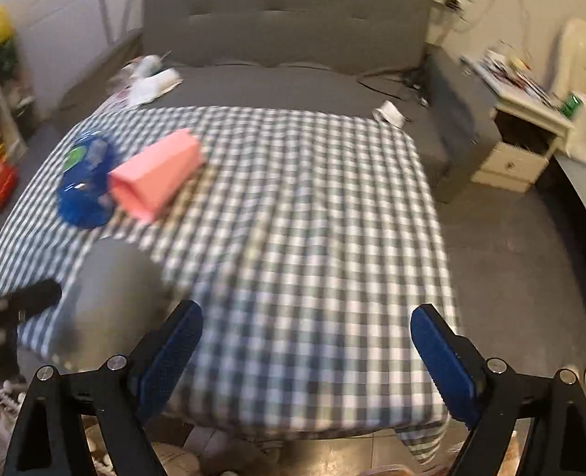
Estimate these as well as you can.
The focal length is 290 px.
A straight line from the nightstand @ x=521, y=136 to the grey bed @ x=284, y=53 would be 114.2 centimeters long.
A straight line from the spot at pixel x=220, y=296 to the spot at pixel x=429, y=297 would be 18.4 centimeters long.
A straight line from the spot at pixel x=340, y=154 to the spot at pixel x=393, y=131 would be 10.9 centimeters long.
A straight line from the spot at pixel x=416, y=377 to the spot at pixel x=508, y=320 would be 82.7 centimeters long.
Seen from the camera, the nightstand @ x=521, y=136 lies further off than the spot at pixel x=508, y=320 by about 24.9 centimeters.
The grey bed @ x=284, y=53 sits 91.1 centimeters from the camera.
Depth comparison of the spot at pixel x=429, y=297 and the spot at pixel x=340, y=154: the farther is the spot at pixel x=340, y=154.
